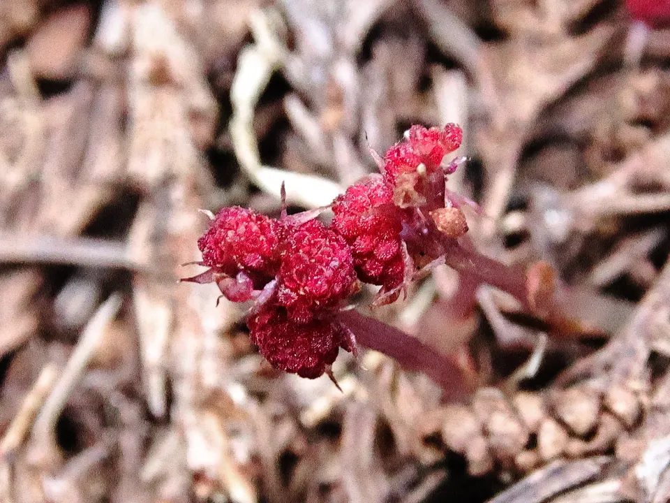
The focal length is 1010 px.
**Question:** How far is the dried plant stem near column 70, row 381 from me, looking through this camera in inches?
**Answer:** 2.7

**Question:** Which object has the greater depth, the small red floret near column 371, row 232 or the point at column 581, row 64?
**Answer:** point at column 581, row 64

**Question:** Work out how far the pink stem near column 406, row 352 is from the dried plant stem near column 70, row 381. (in inches)
**Answer:** 1.0

**Question:** Tell me how far into the scene the red plant near column 347, row 258 sits, measured from the camera. (in inches)
**Answer:** 1.9

**Question:** Can you measure the point at column 569, row 253 to the point at column 581, row 64 in inches?
**Answer:** 0.6

